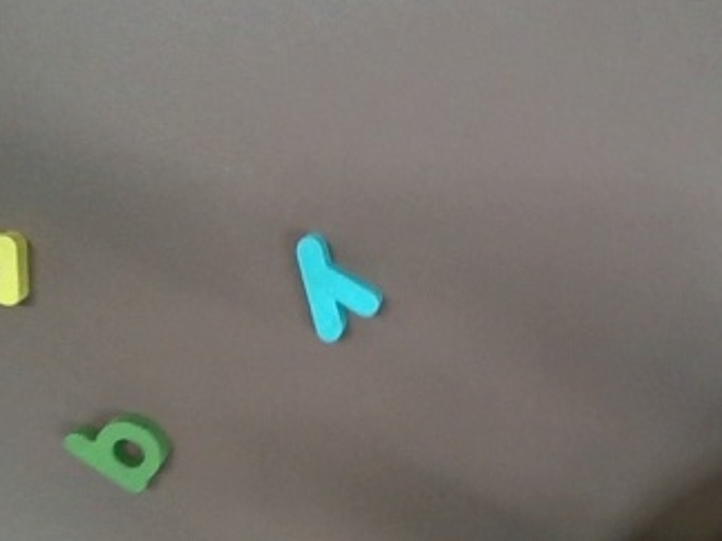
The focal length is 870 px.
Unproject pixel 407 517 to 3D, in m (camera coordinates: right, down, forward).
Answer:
(0.017, 0.088, 0.307)

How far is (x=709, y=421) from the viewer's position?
28.2 centimetres

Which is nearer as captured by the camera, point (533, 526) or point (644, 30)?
point (644, 30)

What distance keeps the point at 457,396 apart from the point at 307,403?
0.052 m

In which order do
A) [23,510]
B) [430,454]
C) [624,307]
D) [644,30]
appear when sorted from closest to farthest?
[644,30] < [624,307] < [430,454] < [23,510]

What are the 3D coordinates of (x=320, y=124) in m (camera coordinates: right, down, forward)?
(-0.012, -0.046, 0.276)

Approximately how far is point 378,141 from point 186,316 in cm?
8.9

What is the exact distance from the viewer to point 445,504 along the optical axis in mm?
303

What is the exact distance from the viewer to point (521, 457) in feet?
0.967

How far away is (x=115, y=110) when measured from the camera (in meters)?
0.284

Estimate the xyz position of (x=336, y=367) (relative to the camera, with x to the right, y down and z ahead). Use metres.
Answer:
(-0.008, 0.033, 0.296)

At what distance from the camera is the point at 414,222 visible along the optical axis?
0.918 feet

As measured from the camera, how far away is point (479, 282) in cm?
28.2

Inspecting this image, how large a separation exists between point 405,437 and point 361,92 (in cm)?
11.7

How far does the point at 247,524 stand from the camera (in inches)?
12.44

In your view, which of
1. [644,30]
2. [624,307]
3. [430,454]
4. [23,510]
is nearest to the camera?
[644,30]

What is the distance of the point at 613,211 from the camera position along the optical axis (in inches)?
10.62

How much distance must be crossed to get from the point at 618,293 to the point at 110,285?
170 millimetres

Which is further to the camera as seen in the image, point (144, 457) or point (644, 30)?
point (144, 457)

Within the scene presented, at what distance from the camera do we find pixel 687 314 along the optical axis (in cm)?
27.4

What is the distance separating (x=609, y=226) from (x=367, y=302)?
81 mm

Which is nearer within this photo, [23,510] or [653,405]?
[653,405]

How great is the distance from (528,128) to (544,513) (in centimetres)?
13.4
